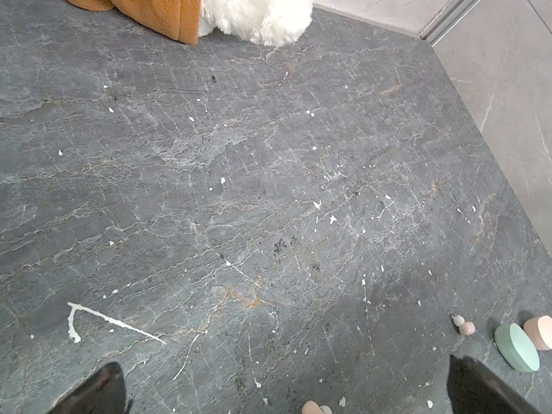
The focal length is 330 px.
Measured from the camera, the point at (548, 304) is twenty-one inches away.
Going straight from the point at (548, 304) to the point at (227, 166) covers twenty-three inches.
Looking through the camera, the point at (304, 174) is about fifteen inches away.
